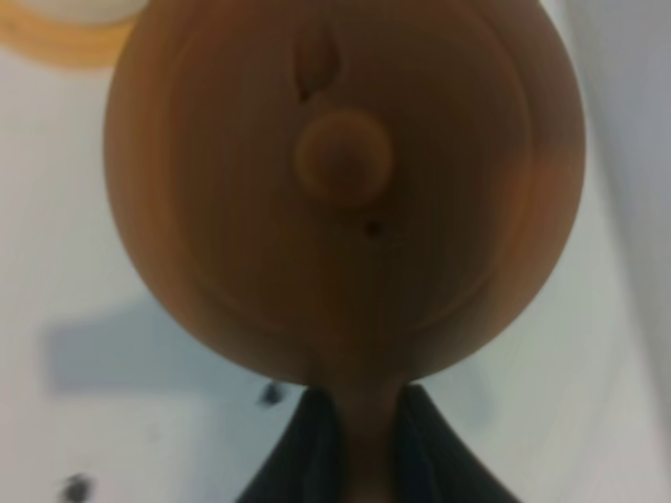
* **depth of the point at 210,441:** 9in
* **straight-line distance the point at 493,462 to the point at 628,39:** 8in
* **distance between the point at 578,380 and the point at 619,274:** 2in
* **the point at 624,222 z-depth:** 12in
